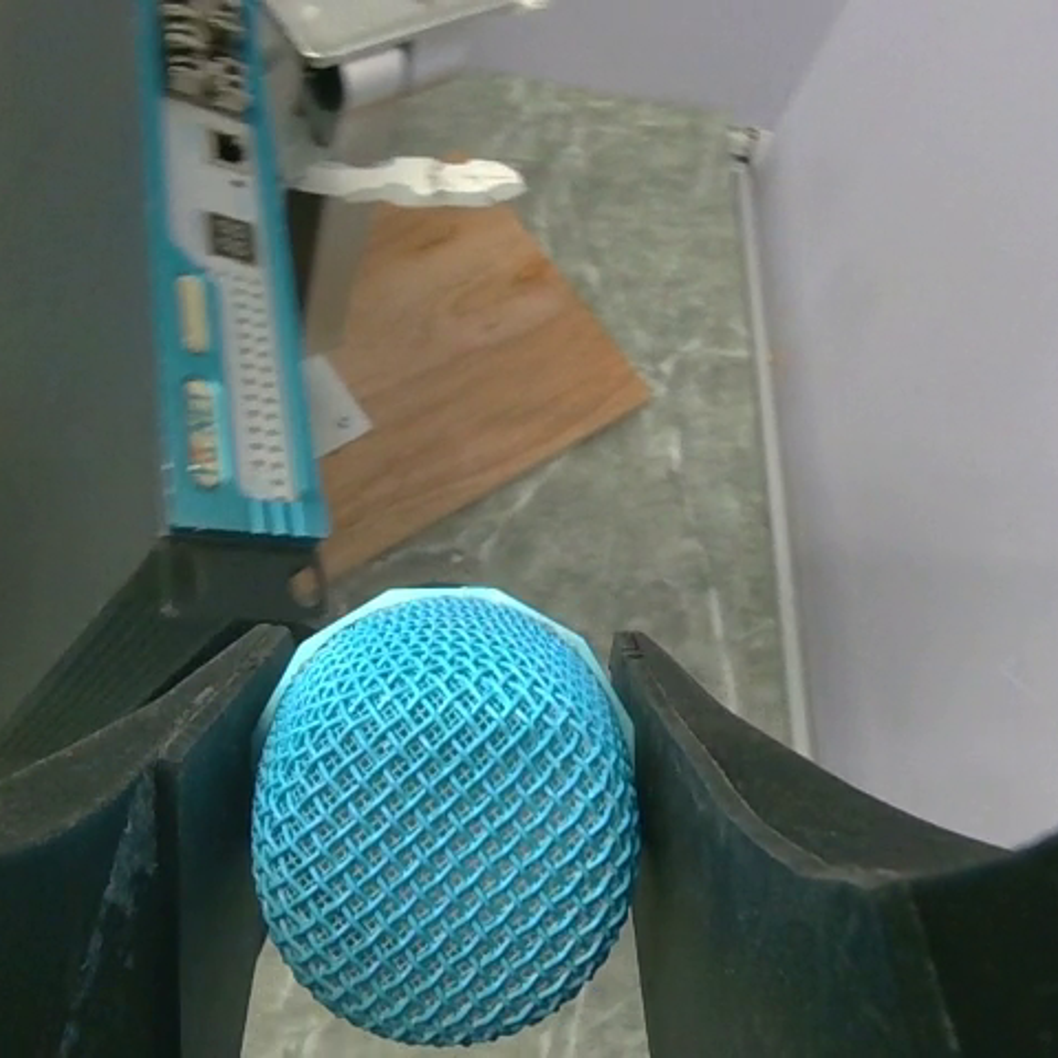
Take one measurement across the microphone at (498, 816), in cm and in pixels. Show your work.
True span ≈ 4.3 cm
Endpoints: (254, 816), (635, 816)
Apparent span = 635 − 254 = 381 px
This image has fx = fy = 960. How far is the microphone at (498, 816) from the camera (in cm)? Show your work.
Distance from the camera = focal length × true span / apparent span = 960 × 4.3 / 381 = 10.8 cm
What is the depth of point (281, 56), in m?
0.361
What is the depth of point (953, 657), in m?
0.486
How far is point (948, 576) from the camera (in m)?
0.495
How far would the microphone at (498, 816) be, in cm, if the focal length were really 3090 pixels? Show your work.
Distance from the camera = focal length × true span / apparent span = 3090 × 4.3 / 381 = 34.9 cm
